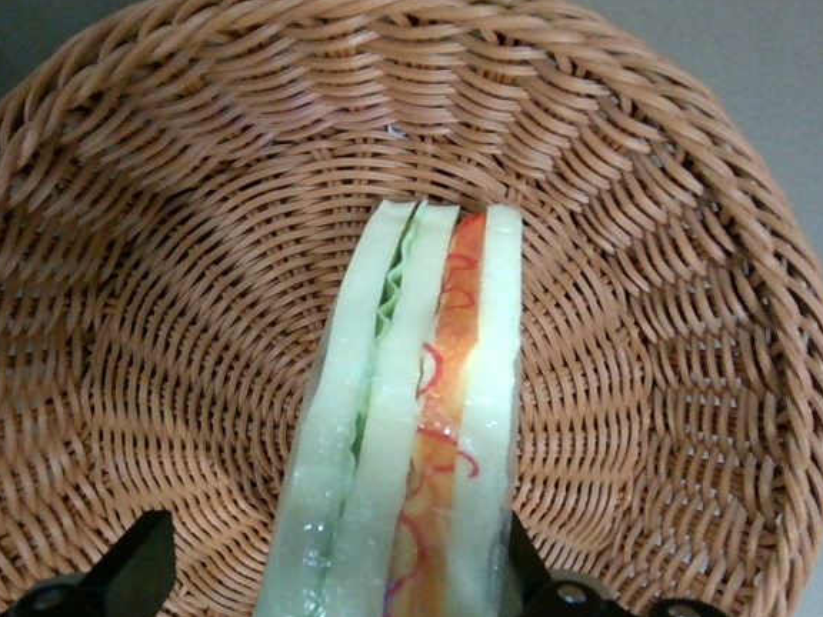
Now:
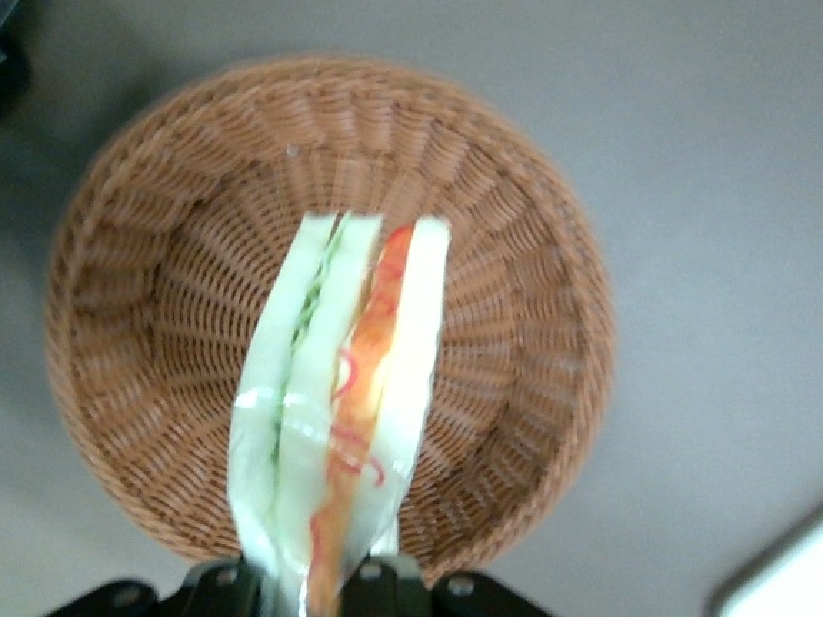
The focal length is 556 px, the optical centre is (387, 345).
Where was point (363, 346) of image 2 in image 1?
moved
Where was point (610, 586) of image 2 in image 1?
out of view
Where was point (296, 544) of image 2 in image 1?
moved
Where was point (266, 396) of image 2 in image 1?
moved
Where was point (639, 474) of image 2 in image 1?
out of view
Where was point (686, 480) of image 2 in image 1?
out of view
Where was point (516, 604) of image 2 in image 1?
on the gripper
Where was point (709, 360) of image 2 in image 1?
out of view
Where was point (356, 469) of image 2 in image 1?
moved
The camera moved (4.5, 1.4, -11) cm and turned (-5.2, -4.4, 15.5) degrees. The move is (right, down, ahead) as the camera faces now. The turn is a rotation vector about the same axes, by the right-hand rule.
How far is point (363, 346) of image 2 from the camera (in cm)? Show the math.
In image 1: it moved, so can't triangulate
Depth by eye ≈ 15.1 cm
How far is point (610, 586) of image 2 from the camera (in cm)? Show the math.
In image 1: out of view, so can't triangulate
Depth by eye ≈ 38.9 cm
